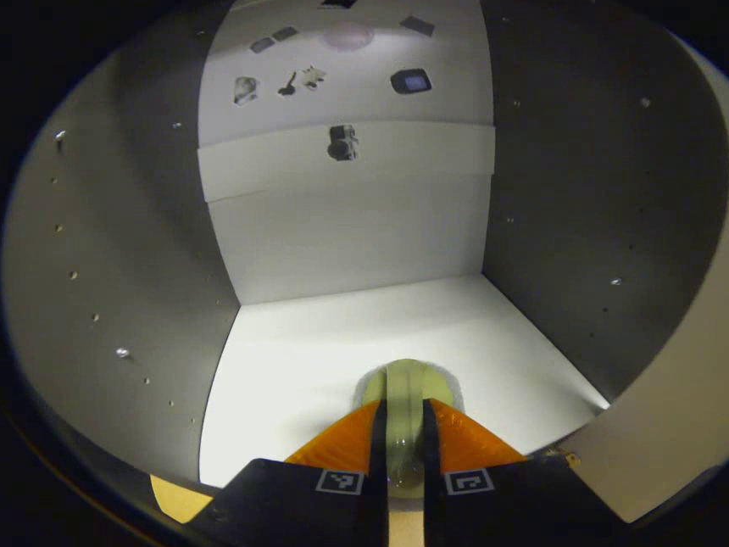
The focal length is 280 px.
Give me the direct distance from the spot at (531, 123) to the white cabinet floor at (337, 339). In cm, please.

32.4

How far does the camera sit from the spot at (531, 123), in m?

0.194

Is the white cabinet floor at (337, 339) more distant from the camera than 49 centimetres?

no

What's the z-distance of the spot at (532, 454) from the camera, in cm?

12.4

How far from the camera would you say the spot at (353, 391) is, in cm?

21.0

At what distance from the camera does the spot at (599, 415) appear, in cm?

12.5

